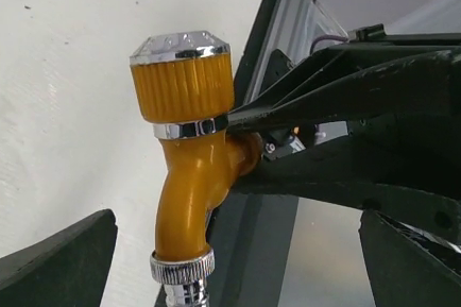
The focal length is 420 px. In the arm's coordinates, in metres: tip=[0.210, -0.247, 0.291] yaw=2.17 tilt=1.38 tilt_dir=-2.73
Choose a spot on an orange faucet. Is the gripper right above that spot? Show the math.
Orange faucet: at (188, 176)
Going straight down, the gripper lands at: (211, 227)
Error right in the image ≈ -0.013 m
Error up in the image ≈ 0.017 m
Image right, in the arm's axes = (cos(yaw), sin(yaw)) = (cos(2.17), sin(2.17)) = (-0.564, 0.826)
Image up, in the arm's axes = (-sin(yaw), cos(yaw)) = (-0.826, -0.564)
Move = error right × image right + error up × image up = -0.013 × (-0.564, 0.826) + 0.017 × (-0.826, -0.564) = (-0.007, -0.020) m
New position = tip + move = (0.210, -0.247) + (-0.007, -0.020) = (0.203, -0.267) m
Distance to move = √((-0.007)² + (-0.020)²) = 0.021 m
Lined up (within 0.02 m)? 0.021 ≥ 0.02, so no
